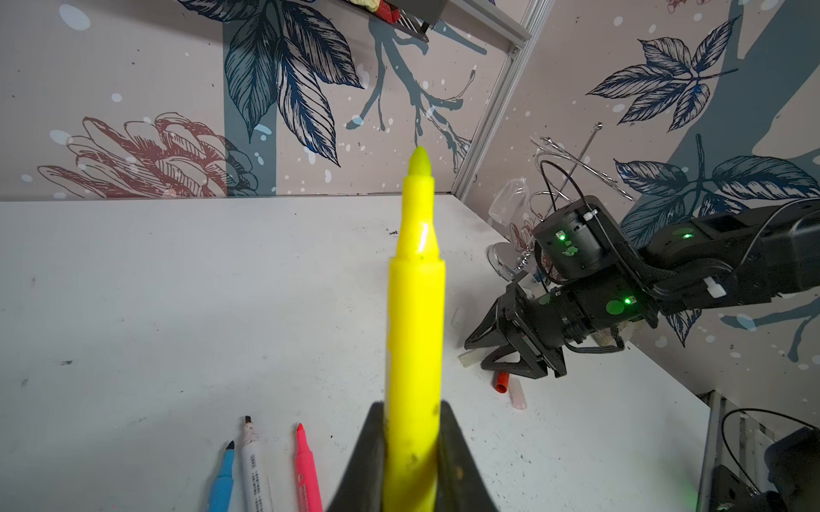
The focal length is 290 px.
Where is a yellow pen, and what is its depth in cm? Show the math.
Pixel: (417, 265)
Edges: (388, 328), (443, 330)
Span in pixels = √((443 − 388)² + (330 − 328)²) = 55 px
True span ≈ 1.3 cm
Distance = focal length × true span ÷ span in pixels = 290 × 1.3 ÷ 55 = 6.9 cm
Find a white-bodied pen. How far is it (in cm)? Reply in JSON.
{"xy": [257, 491], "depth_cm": 21.9}
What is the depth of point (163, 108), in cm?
43.0
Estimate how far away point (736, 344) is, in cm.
52.8
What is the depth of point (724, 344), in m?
0.540
